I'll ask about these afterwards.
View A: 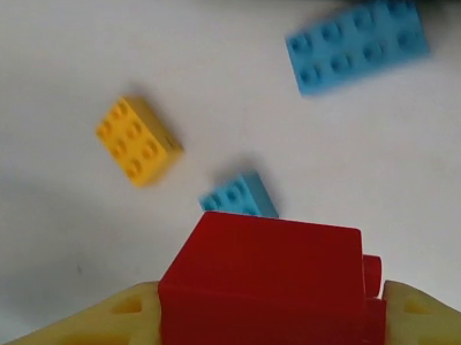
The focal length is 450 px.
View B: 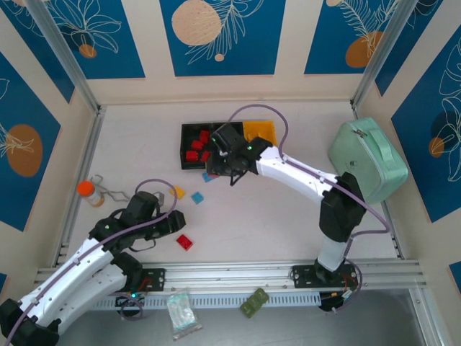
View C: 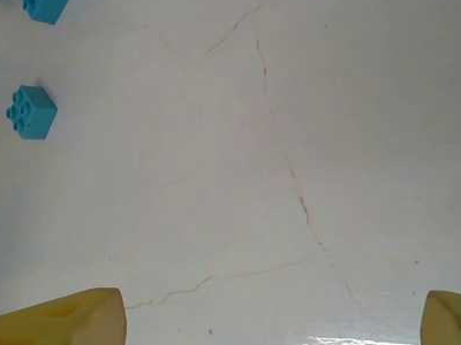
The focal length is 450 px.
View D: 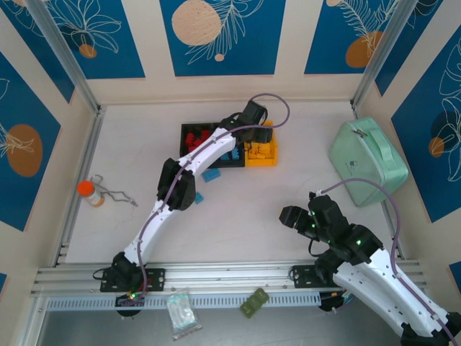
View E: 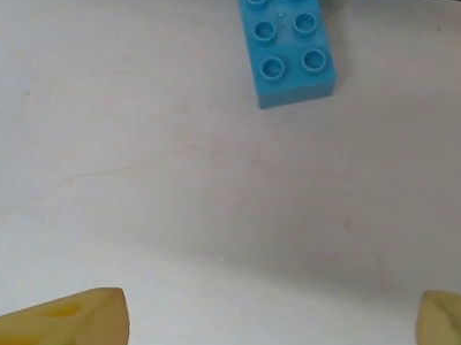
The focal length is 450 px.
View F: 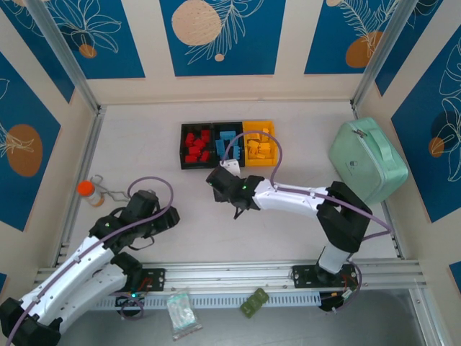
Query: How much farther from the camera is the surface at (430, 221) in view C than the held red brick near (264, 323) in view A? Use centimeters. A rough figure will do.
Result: 11 centimetres
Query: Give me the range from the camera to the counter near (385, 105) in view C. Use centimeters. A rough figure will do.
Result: approximately 20 centimetres
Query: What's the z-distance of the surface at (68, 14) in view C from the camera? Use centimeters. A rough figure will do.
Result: approximately 36 centimetres
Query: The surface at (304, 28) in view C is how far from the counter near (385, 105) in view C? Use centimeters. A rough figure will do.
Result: approximately 6 centimetres
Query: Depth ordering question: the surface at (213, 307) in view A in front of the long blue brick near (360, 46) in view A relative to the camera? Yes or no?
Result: yes
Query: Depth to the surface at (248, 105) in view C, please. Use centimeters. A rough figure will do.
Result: approximately 25 centimetres
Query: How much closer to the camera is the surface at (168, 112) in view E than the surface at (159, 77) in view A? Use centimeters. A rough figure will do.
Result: 9 centimetres
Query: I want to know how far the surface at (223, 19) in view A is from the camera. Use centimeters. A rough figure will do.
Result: approximately 26 centimetres
